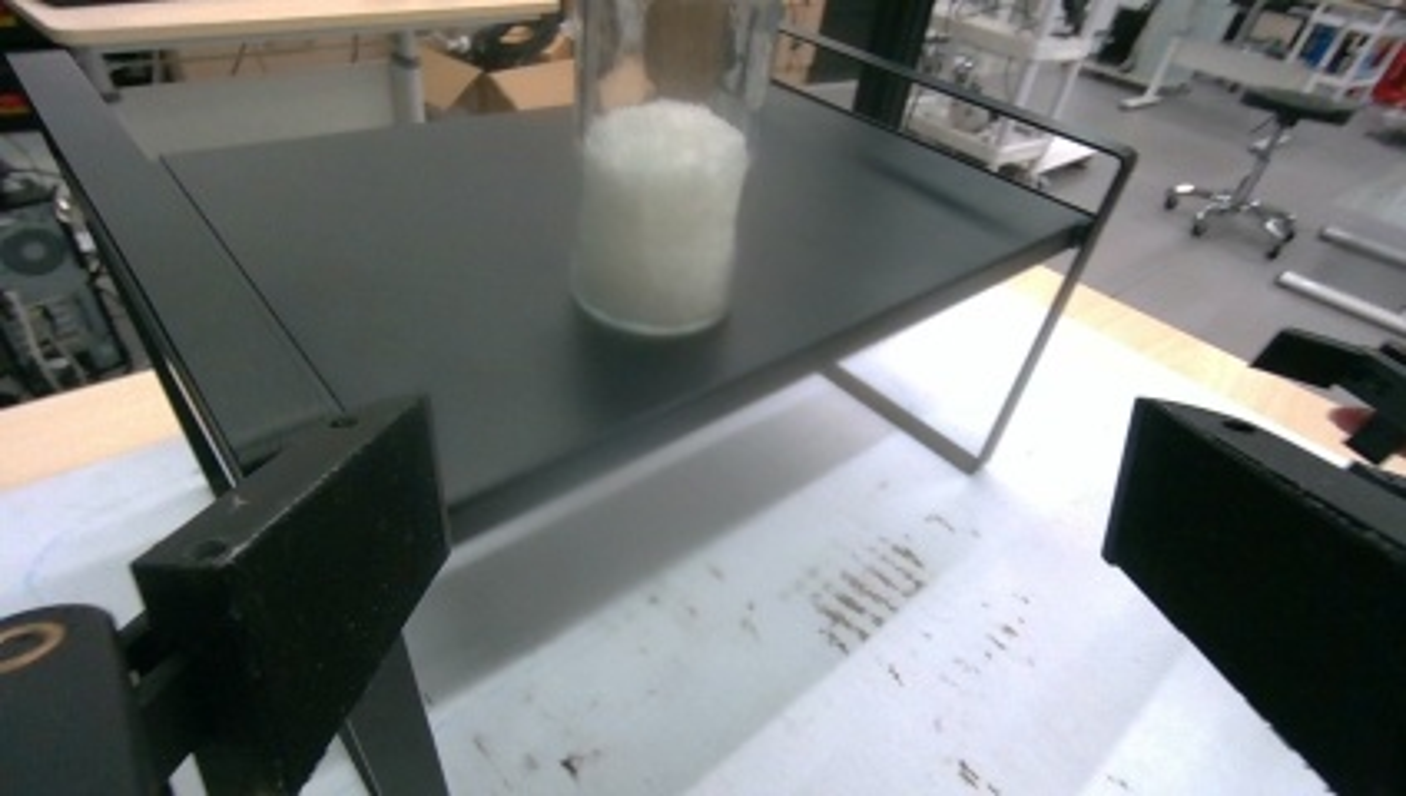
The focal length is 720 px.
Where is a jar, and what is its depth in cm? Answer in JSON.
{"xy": [671, 54], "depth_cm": 15.4}
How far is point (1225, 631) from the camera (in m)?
0.077
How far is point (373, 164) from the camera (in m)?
0.258
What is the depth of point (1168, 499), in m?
0.085
